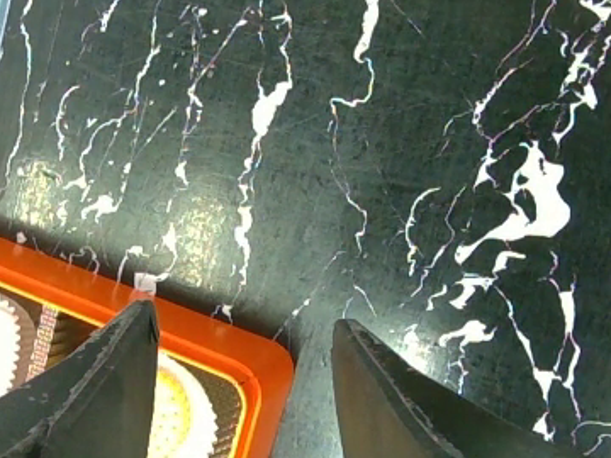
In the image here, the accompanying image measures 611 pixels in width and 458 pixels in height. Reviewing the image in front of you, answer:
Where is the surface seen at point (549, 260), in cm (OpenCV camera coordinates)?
(10.1, 1.3, 28.6)

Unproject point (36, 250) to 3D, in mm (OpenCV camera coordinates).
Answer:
(-146, 11, 348)

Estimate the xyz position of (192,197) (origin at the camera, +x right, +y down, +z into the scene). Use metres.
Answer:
(-0.056, -0.015, 0.325)

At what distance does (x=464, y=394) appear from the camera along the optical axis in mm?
295

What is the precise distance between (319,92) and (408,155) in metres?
0.050

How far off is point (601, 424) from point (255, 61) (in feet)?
0.718

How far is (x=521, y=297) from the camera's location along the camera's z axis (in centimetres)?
28.9

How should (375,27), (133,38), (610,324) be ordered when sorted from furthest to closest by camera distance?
(133,38)
(375,27)
(610,324)

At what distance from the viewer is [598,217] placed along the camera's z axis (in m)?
0.281

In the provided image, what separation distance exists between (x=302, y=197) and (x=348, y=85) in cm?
5.5

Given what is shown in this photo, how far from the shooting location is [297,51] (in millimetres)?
311

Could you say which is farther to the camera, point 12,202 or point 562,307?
point 12,202

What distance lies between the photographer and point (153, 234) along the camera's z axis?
0.331 meters

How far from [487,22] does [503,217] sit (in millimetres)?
83

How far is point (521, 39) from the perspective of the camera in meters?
0.287

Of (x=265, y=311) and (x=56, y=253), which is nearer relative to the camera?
(x=265, y=311)

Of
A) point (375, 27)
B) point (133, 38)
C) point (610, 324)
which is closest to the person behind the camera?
point (610, 324)

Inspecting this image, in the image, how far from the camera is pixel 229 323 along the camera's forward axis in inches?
12.67

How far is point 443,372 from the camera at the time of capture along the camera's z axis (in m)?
0.298

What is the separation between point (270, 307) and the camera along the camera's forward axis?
316mm

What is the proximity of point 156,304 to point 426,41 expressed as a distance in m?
0.172

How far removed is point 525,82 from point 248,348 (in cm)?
16.3

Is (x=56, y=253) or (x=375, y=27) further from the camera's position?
(x=56, y=253)
